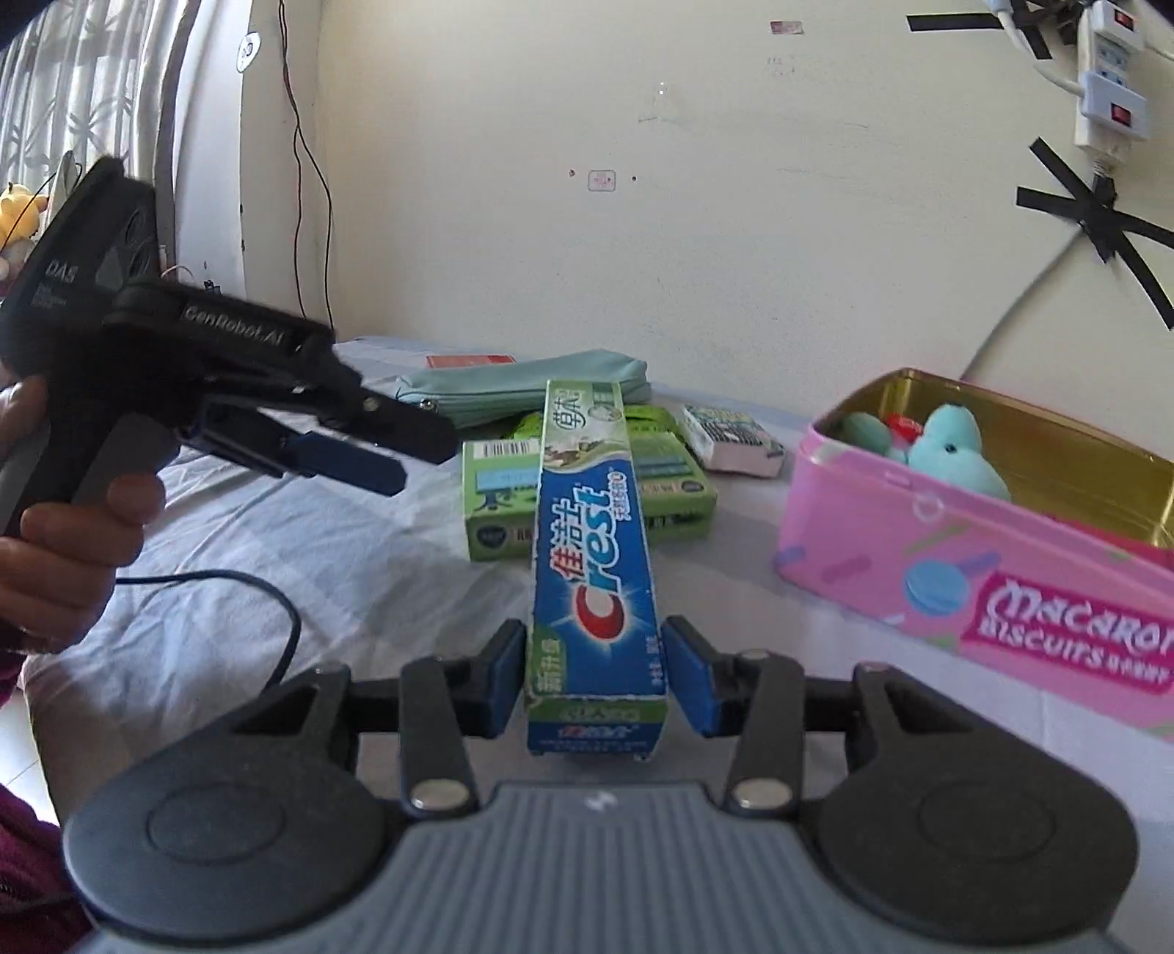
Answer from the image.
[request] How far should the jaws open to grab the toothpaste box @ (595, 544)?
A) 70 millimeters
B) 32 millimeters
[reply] B
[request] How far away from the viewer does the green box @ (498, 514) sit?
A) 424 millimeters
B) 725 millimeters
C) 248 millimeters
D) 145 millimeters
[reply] C
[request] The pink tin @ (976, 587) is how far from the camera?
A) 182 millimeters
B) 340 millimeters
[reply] A
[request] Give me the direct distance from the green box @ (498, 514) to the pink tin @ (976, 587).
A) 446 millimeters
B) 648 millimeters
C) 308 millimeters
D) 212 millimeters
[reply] D
